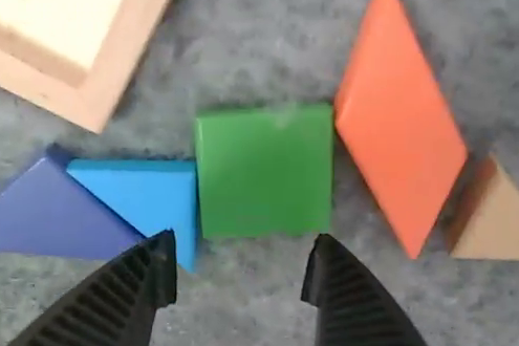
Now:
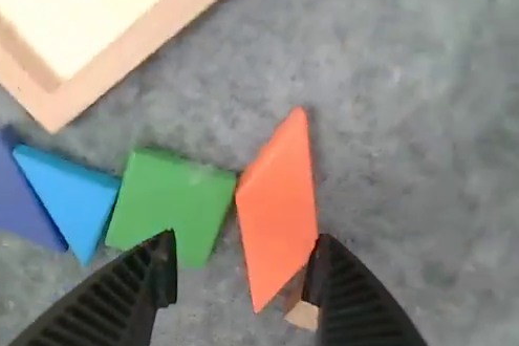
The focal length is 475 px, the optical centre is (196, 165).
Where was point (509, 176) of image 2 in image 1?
out of view
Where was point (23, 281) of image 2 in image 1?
hidden
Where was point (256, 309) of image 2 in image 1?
[412, 256]
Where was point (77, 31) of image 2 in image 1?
[81, 5]
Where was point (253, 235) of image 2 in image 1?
[377, 168]
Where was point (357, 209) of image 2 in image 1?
[501, 89]
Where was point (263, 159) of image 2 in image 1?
[356, 69]
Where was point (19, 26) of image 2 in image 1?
[20, 27]
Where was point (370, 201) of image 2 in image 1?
[516, 72]
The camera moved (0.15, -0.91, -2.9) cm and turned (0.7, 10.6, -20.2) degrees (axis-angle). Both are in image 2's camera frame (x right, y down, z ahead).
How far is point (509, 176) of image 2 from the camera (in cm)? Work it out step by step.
Same point in image 1: out of view, so can't triangulate
Depth by eye ≈ 16.2 cm
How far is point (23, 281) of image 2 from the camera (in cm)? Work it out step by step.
Same point in image 1: hidden, so can't triangulate
Depth by eye ≈ 18.2 cm
